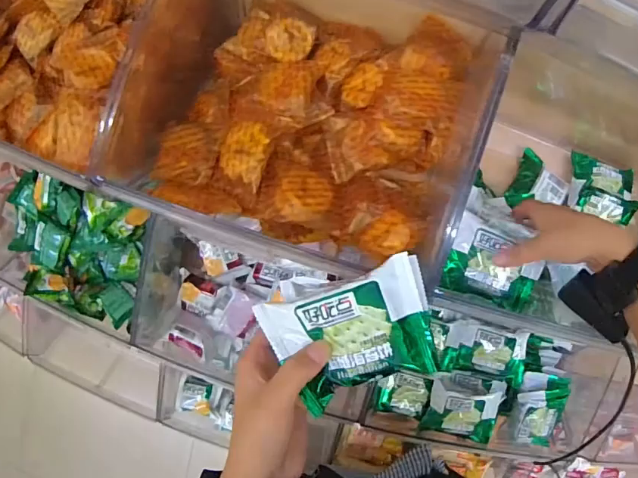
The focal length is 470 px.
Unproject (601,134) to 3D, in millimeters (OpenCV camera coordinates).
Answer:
(342, -130, 484)

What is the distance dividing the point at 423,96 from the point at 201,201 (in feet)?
0.747

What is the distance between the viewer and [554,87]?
520 millimetres

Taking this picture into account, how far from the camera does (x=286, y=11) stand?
1.502ft

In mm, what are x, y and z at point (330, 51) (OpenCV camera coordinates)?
(7, -203, 481)

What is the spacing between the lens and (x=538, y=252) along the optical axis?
35.3cm

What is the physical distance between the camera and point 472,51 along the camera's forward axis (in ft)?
1.416

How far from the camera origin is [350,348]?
0.902ft

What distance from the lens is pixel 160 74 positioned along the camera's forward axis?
1.411ft

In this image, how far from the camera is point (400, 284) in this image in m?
0.290

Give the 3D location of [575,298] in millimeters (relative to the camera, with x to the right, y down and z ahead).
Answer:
(216, 53, 351)

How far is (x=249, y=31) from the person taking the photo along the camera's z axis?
1.561 feet

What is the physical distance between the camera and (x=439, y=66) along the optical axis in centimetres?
44.8
